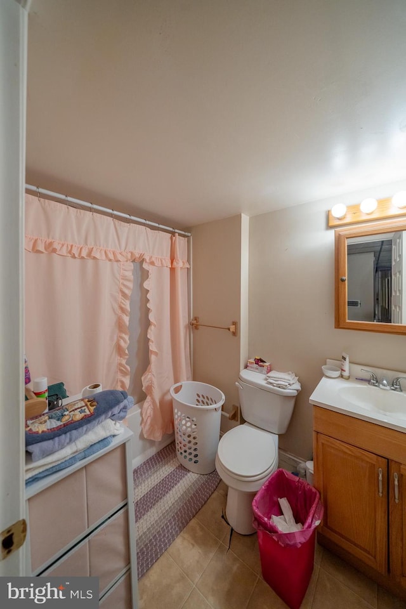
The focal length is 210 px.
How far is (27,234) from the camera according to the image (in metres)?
1.21

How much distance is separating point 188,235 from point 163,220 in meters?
0.29

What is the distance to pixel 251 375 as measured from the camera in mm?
1753

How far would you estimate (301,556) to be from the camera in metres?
0.96

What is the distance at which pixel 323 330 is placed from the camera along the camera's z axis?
5.15 ft

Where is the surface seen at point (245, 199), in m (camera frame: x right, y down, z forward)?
(0.32, -0.80, 1.57)

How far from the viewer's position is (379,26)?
1.81 ft

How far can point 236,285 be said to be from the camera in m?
1.89

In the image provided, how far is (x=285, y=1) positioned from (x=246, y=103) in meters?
0.27

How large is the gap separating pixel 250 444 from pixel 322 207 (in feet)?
5.83

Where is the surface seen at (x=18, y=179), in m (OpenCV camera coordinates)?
(-0.39, -0.26, 0.44)

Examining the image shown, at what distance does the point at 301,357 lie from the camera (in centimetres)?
166

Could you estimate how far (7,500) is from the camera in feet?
1.36

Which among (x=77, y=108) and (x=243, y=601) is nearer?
(x=77, y=108)

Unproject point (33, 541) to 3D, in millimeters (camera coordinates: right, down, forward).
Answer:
(-507, 707, 619)

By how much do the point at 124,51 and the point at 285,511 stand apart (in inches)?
85.4

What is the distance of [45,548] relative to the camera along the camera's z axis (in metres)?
0.64

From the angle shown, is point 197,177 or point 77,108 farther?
point 197,177

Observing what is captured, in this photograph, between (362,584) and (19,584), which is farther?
(362,584)

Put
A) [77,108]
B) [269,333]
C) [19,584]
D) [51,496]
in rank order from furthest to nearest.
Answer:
[269,333]
[77,108]
[51,496]
[19,584]

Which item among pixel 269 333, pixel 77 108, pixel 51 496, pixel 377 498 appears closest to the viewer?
pixel 51 496

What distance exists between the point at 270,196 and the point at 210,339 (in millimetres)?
1362

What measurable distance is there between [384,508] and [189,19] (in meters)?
1.99
